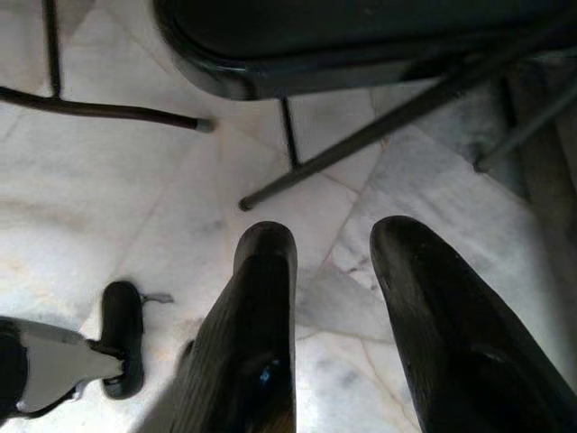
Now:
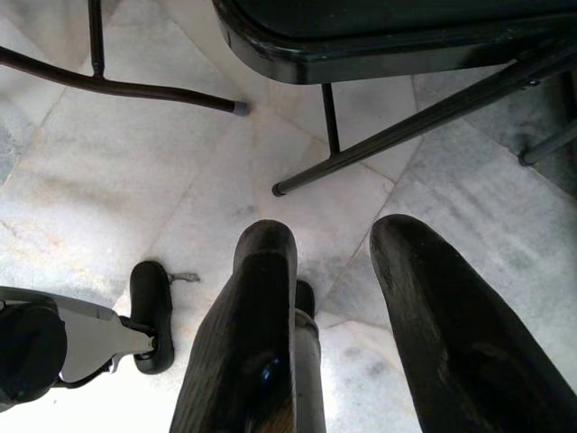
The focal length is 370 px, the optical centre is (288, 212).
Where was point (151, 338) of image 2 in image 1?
[120, 362]
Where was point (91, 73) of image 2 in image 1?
[49, 94]
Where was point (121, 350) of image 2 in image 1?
[87, 375]
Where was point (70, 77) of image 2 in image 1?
[27, 98]
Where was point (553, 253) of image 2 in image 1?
[510, 254]
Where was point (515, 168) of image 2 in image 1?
[470, 175]
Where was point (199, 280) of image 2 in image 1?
[172, 301]
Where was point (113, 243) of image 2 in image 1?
[77, 265]
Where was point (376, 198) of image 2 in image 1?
[341, 209]
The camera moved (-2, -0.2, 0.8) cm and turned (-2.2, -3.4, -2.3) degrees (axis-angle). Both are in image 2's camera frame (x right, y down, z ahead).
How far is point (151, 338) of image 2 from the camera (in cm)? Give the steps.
Match in image 1: (120, 362)
Lens distortion: small
Without the rotation = (120, 362) rotated by (2.2, 3.4, 2.3) degrees = (143, 336)
Parallax in x = 143 − 151 = -8 px, too small to triangulate
Estimated depth ≈ 59.7 cm
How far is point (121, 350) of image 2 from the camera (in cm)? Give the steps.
Match in image 1: (87, 375)
Lens distortion: small
Without the rotation = (87, 375) rotated by (2.2, 3.4, 2.3) degrees = (112, 346)
Parallax in x = 112 − 121 = -9 px, too small to triangulate
Estimated depth ≈ 48.8 cm
